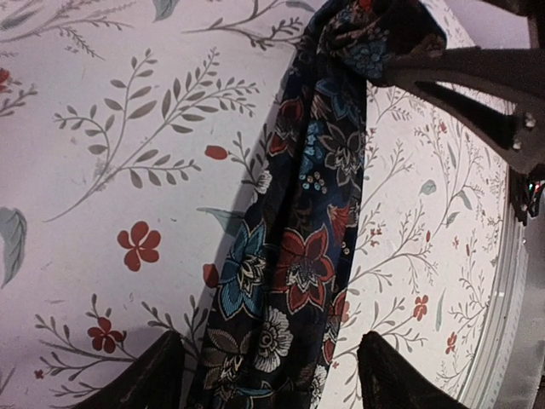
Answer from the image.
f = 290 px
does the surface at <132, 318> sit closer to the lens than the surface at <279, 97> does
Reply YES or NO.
YES.
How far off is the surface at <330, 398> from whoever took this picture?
It's roughly 12 centimeters from the lens.
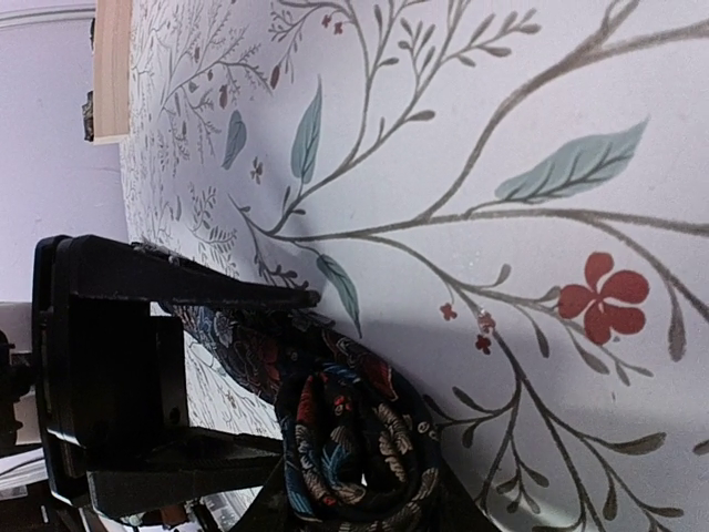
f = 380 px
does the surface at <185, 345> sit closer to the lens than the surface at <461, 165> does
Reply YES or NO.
NO.
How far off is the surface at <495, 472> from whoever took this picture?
It's roughly 8 centimeters from the lens.
